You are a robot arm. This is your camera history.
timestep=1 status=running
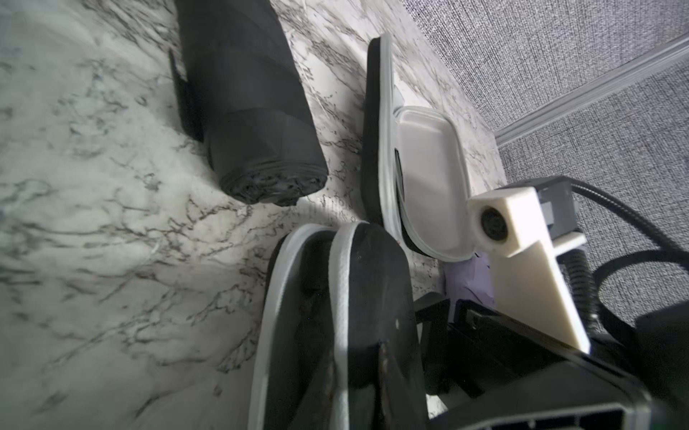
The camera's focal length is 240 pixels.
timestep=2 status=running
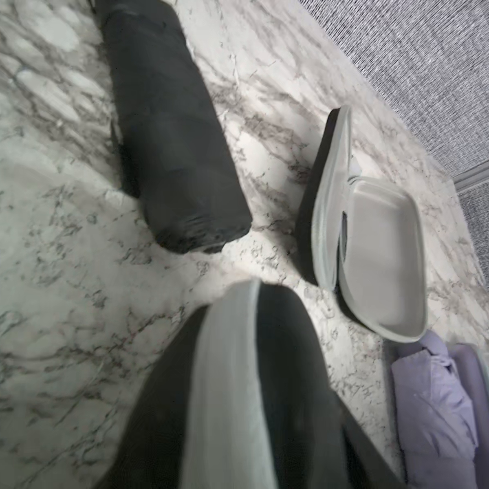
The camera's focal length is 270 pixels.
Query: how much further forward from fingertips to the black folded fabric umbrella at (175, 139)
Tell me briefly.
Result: 8.3 centimetres.
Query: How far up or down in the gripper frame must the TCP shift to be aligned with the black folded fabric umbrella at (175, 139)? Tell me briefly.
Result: 7.2 centimetres up relative to the gripper axis.
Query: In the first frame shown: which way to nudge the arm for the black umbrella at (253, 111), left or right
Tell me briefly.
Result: Left, I think.
